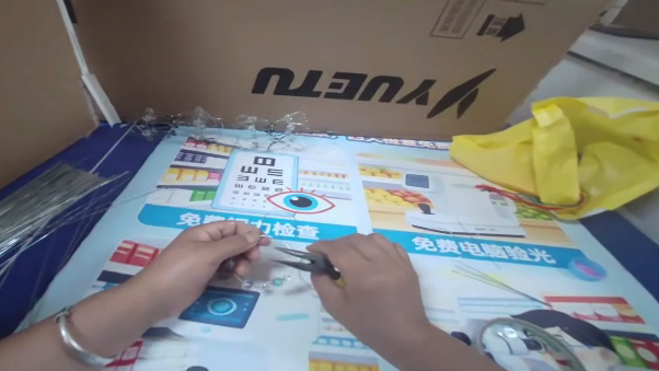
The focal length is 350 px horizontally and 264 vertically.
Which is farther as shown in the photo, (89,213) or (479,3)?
(479,3)

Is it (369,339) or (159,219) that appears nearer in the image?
(369,339)

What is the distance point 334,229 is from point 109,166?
1.044 ft

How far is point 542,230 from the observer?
1.635 feet

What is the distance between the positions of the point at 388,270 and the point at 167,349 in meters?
0.19

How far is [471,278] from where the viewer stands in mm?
400

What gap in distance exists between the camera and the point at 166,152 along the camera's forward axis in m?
0.47

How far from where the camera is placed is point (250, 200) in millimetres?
425

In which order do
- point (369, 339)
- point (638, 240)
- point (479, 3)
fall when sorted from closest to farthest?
point (369, 339) < point (479, 3) < point (638, 240)

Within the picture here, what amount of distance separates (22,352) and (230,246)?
15.6 centimetres

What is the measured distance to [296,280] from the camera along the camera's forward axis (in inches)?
13.67

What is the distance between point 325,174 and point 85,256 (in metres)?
0.33

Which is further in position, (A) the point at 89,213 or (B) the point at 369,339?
(A) the point at 89,213

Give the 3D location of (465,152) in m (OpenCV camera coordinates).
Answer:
(0.207, -0.070, 0.588)

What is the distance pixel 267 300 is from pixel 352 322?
92 millimetres

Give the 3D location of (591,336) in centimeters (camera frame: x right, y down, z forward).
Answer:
(23.3, 18.3, 36.9)

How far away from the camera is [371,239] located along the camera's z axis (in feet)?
1.00

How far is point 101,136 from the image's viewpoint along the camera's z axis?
1.577 ft

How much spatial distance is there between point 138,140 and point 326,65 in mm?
323

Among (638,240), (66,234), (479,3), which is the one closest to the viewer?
(66,234)

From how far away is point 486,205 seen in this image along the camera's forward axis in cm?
51.9

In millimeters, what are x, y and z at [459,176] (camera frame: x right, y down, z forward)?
(191, -19, 569)

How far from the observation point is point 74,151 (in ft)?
1.43
